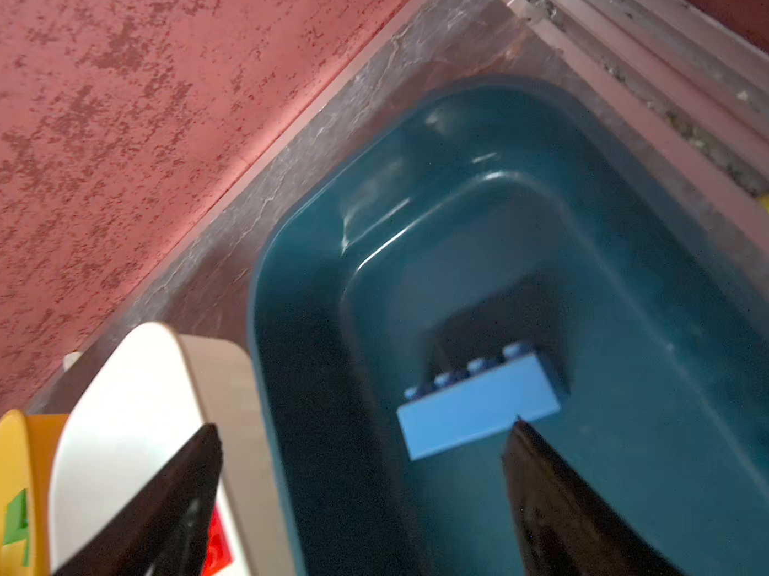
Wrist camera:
Question: To line up with the gripper, should the teal tub at (304, 316) travel right or left across the picture?
Answer: Right

Question: Compared with the blue brick at (479, 407), is the teal tub at (304, 316) further right or left in the photo?
Answer: Left

Question: Vertical direction only, in the image: which way is the teal tub at (304, 316) from the blue brick at (479, 407), up or down?
Answer: Up

